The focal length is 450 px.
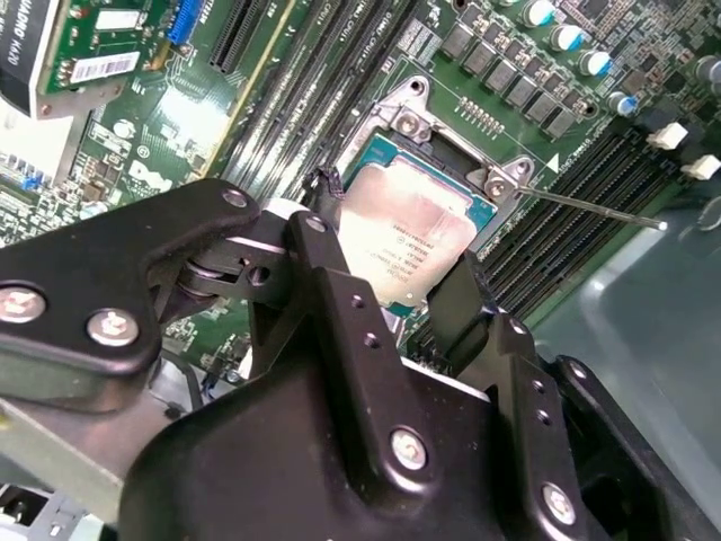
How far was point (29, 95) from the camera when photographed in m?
0.117

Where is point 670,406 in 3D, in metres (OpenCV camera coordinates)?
(0.106, 0.047, 0.149)

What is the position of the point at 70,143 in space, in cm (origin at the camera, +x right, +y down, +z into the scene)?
(-12.3, -5.2, 18.7)

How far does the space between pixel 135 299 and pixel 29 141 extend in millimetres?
169

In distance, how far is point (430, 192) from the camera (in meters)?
0.137

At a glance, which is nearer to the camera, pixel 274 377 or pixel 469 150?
pixel 274 377

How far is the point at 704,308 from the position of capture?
158 millimetres

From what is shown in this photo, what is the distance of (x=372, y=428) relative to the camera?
61 mm

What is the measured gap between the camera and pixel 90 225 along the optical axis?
74 millimetres

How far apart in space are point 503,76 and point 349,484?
15.6cm

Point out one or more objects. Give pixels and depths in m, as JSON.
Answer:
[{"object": "chip", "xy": [411, 241], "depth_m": 0.142}]

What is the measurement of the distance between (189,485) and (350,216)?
98mm

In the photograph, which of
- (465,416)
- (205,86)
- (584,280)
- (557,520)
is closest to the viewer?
(557,520)

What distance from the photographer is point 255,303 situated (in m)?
0.111

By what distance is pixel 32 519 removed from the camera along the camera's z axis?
0.700ft

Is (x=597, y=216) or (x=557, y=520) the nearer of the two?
(x=557, y=520)

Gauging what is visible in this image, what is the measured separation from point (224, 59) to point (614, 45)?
146 mm

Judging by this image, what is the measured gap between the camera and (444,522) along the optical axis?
0.201 feet
